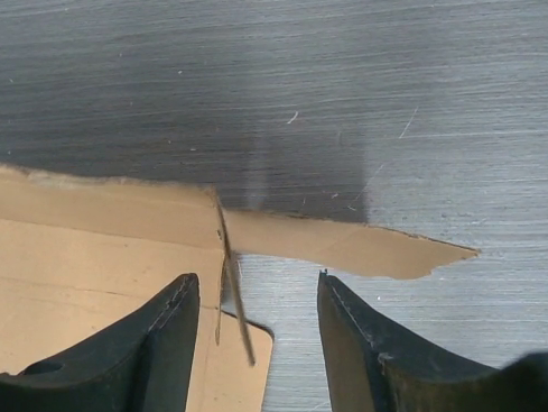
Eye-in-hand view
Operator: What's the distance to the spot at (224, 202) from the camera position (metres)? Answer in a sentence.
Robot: Relative to the camera, the spot at (224, 202) sits at a depth of 0.381 m.
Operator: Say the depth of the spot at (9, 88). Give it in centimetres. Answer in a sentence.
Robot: Relative to the camera, the spot at (9, 88) sits at a depth of 38.6 cm.
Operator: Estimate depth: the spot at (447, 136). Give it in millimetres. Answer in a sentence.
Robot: From where the picture was taken, the spot at (447, 136) is about 357 mm away.
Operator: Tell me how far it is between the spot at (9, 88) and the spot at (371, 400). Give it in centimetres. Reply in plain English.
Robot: Straight-line distance, the spot at (9, 88) to the spot at (371, 400): 42.4 cm.
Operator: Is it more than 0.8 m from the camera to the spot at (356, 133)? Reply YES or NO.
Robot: NO.
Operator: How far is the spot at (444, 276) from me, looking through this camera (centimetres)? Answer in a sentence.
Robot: From where the picture was taken, the spot at (444, 276) is about 37.1 cm away.
